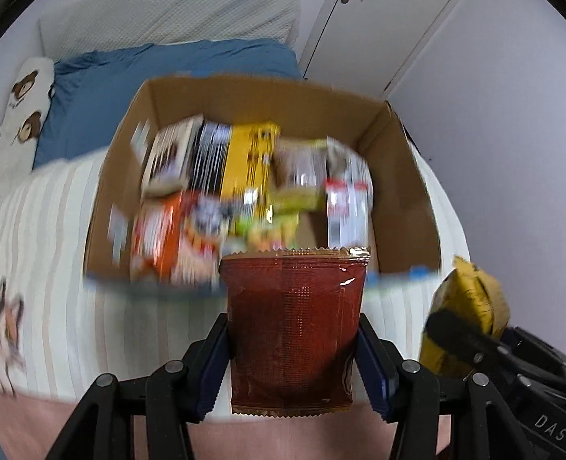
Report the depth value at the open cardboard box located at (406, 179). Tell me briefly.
29.3 centimeters, roughly.

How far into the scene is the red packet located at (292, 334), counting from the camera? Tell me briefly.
Roughly 9.1 centimeters from the viewpoint.

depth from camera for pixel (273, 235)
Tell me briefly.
I'd say 28.8 centimeters.

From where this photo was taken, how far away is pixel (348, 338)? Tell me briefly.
I'd estimate 9.3 centimeters.

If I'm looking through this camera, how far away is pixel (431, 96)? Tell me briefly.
Looks like 134.8 centimeters.

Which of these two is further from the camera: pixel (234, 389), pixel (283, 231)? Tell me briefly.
That would be pixel (283, 231).

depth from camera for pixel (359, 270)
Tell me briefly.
Its depth is about 9.7 centimeters.

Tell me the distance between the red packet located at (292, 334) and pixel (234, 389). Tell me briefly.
My estimate is 4.0 centimeters.

